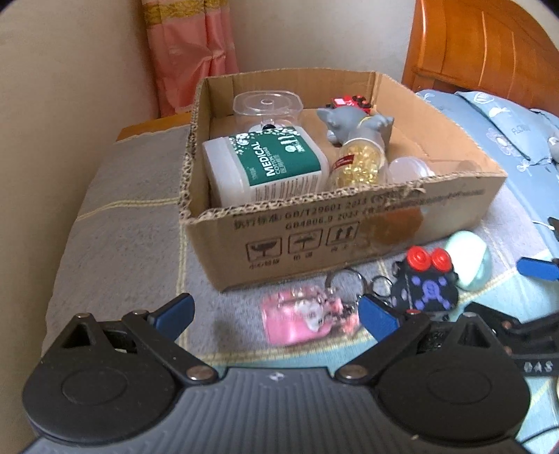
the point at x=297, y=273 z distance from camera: 17.9 centimetres
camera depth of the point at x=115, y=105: 39.7 centimetres
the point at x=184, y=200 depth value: 12.6 centimetres
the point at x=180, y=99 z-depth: 61.2 centimetres
